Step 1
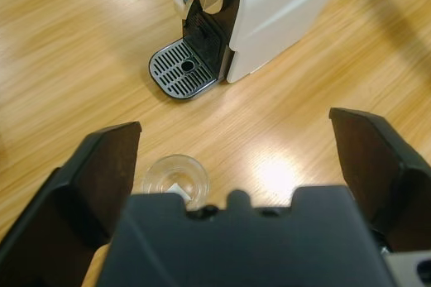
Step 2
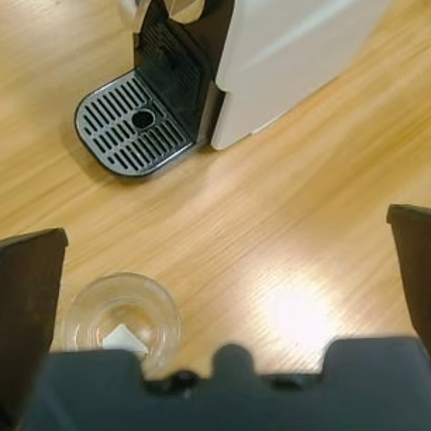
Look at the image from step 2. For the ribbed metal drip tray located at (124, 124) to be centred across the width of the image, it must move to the right.
